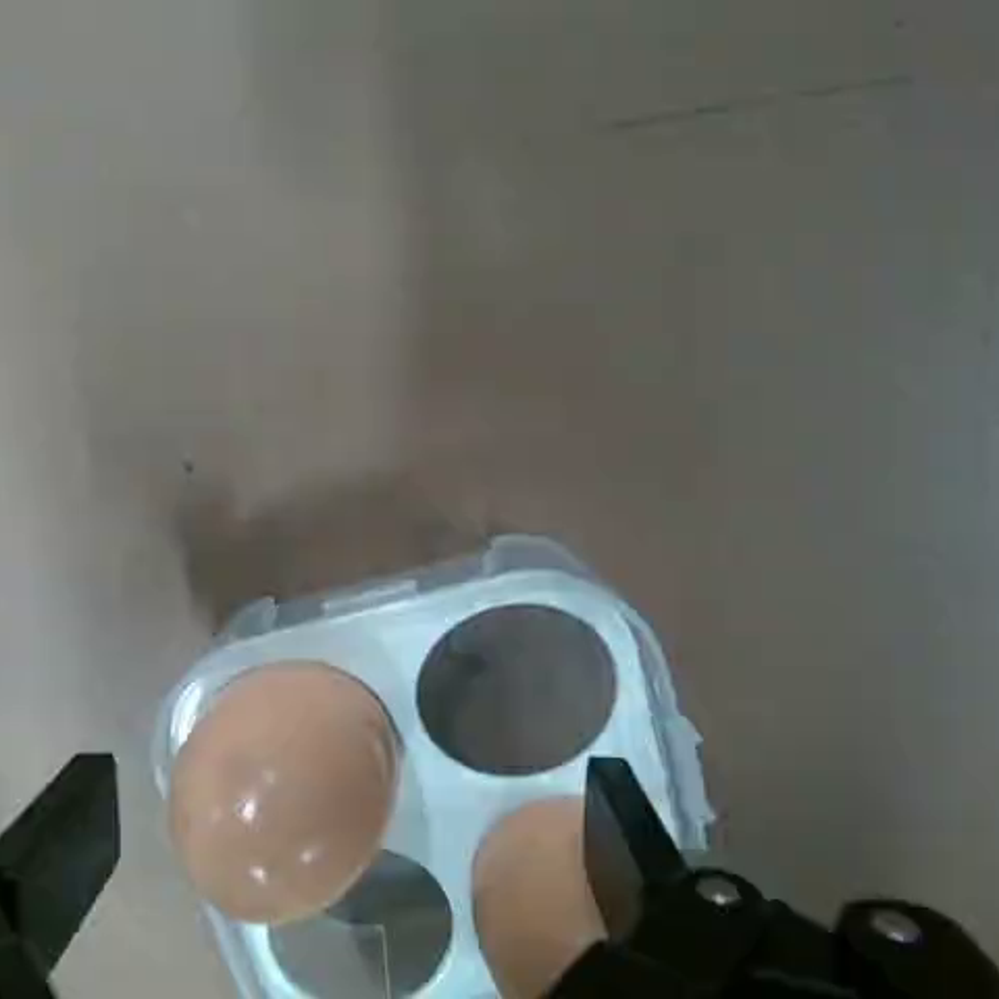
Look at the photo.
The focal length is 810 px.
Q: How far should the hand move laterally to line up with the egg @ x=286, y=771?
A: 0.01 m left
